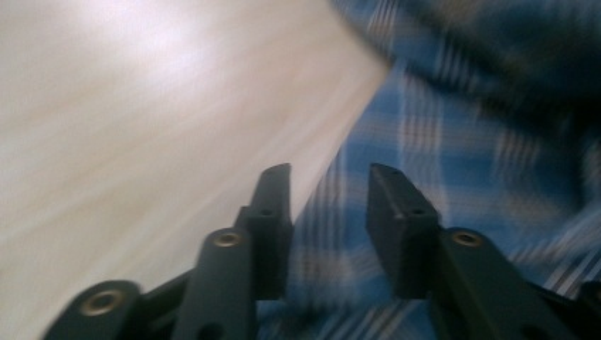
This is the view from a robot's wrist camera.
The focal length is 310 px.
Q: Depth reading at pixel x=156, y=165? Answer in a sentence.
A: I'd say 0.154 meters.
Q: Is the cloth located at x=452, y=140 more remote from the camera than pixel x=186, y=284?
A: yes
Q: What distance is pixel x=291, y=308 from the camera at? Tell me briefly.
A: Somewhere near 0.106 meters.
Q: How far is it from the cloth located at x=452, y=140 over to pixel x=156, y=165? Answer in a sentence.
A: They're about 0.164 meters apart.
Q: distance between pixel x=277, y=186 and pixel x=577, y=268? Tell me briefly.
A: Roughly 0.118 meters in a straight line.
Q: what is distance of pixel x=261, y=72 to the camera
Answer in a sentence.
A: It's 0.196 meters away.
